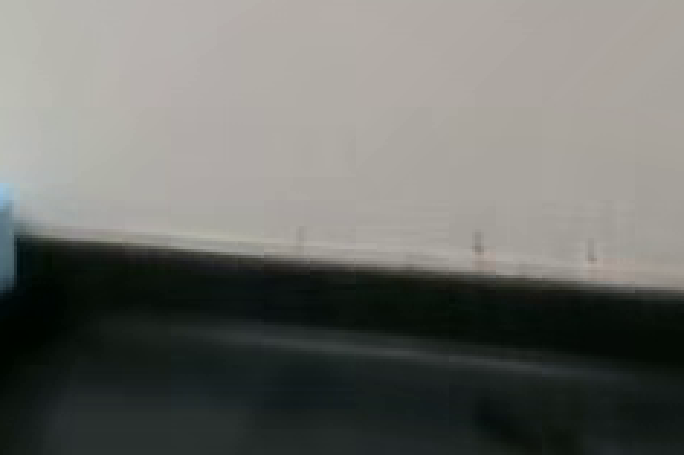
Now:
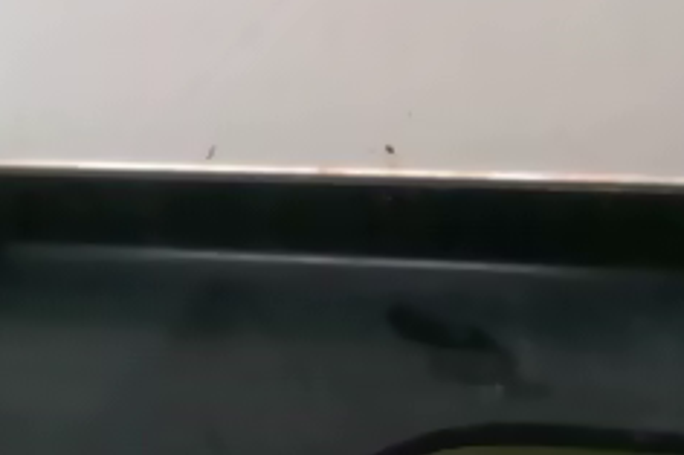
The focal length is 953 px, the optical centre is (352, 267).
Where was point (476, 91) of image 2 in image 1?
[569, 192]
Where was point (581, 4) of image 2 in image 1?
[678, 112]
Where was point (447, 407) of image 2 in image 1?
out of view
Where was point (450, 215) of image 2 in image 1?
[537, 315]
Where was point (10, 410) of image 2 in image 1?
out of view
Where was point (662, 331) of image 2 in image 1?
out of view
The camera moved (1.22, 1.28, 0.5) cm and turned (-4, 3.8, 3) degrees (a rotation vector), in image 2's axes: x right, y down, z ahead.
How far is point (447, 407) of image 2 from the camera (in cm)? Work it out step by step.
Match in image 1: out of view, so can't triangulate
Estimated depth ≈ 39.3 cm
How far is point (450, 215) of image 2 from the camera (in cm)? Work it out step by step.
Match in image 1: (537, 315)
Lens distortion: small
With the camera's turn undone = (537, 315) rotated by (4, -3.8, -3) degrees = (473, 240)
Parallax in y = 240 - 215 = 25 px
Pixels from centre = 240 - 267 = -27 px
Depth = (focal length × move down - pixels from centre × move ahead) / parallax = (953 × 1.28 - (-27) × 0.5) / 25 = (1219.84 - (-13.5)) / 25 = 1233.34 / 25 = 49.3 cm
